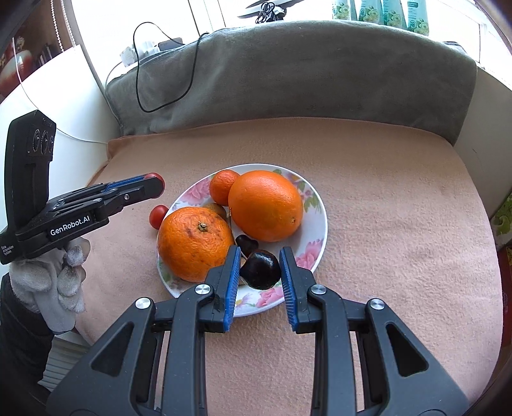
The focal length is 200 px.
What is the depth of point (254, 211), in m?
0.165
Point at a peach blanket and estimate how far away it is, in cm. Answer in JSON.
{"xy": [400, 208], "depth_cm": 18.6}
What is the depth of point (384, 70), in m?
0.202
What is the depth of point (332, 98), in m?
0.273
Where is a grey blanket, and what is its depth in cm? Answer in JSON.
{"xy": [288, 70], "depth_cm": 25.1}
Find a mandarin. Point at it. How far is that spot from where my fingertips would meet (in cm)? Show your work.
Where the fingertips would meet: at (259, 256), depth ≈ 12.9 cm
Mandarin: at (223, 186), depth ≈ 20.9 cm
Ahead = object depth - fingertip depth = 20.9 - 12.9 = 8.0 cm
Right of the fingertips ≈ -3.7 cm
Down from the fingertips ≈ -5.3 cm
Straight-line distance = √(ahead² + right² + down²) = √(8.0² + (-3.7)² + (-5.3)²) = 10.3 cm
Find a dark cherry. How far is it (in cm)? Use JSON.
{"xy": [261, 269], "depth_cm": 10.7}
